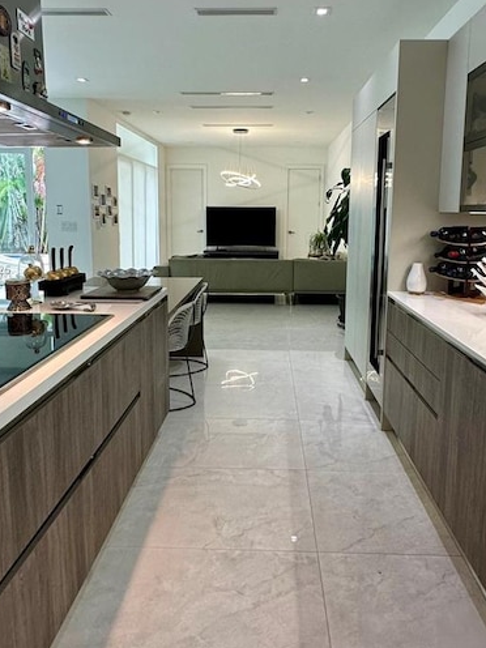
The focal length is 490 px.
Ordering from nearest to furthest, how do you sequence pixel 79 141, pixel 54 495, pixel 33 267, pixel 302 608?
pixel 54 495
pixel 302 608
pixel 79 141
pixel 33 267

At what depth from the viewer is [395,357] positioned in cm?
299

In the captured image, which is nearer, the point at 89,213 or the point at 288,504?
the point at 288,504

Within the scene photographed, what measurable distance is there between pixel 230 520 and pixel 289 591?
0.49 metres

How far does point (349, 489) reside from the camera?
8.68ft

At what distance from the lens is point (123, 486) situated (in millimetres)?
2372

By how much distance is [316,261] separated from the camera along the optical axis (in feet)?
23.8

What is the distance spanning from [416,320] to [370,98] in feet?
6.75

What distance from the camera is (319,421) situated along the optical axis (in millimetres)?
3460

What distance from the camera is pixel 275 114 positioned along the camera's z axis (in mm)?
6940

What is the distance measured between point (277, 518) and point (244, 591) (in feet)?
1.55

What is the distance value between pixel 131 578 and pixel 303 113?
646cm

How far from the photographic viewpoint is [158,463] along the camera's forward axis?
2.92m

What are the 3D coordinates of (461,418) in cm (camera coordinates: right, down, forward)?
(88, 37, 198)

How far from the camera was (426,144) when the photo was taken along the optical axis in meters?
2.86

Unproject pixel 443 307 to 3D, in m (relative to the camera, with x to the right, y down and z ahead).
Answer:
(1.11, -0.10, 2.66)

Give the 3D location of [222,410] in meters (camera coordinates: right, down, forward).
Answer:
(-0.14, 0.60, 3.62)

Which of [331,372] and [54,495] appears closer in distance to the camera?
[54,495]

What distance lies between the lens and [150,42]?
405 cm

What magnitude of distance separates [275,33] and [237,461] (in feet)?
10.8

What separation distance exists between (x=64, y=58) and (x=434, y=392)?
14.9 feet

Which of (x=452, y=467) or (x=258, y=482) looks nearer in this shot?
(x=452, y=467)

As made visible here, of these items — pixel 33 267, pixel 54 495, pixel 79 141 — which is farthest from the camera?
pixel 33 267
